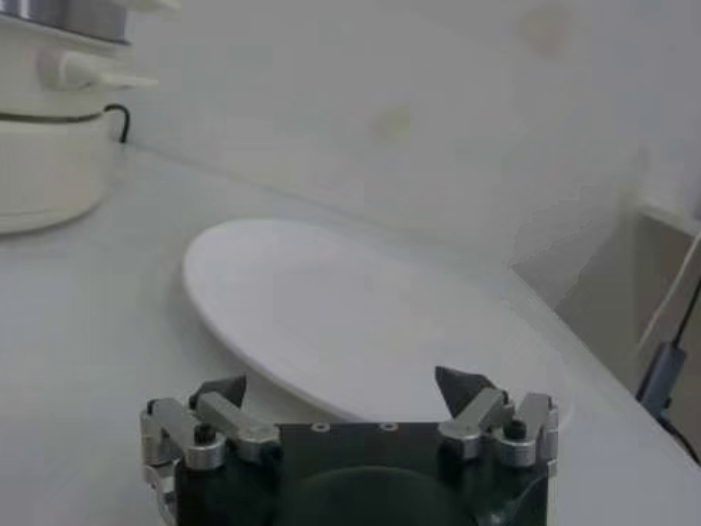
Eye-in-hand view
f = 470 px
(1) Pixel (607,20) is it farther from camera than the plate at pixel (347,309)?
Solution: yes
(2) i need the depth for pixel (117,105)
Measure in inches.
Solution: 25.0 in.
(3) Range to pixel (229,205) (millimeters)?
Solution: Estimated at 570 mm.
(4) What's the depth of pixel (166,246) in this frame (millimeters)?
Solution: Depth: 411 mm.
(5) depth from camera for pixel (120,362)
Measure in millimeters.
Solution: About 258 mm from the camera.
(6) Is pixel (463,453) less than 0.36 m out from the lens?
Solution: yes
